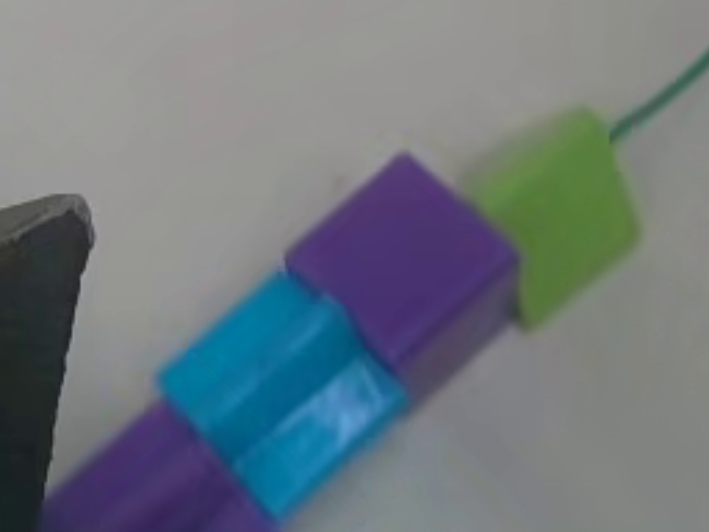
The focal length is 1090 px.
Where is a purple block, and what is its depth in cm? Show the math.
Pixel: (416, 267)
Edge pixels: (347, 203), (483, 342)
Apparent size = sqrt((483 - 347)^2 + (342 - 203)^2) = 194 px
Real size ≈ 3.3 cm
Depth = focal length * real size / apparent size = 1090 * 3.3 / 194 = 18.5 cm
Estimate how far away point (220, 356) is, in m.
0.172
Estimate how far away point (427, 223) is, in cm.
17.8
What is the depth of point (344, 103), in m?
0.224
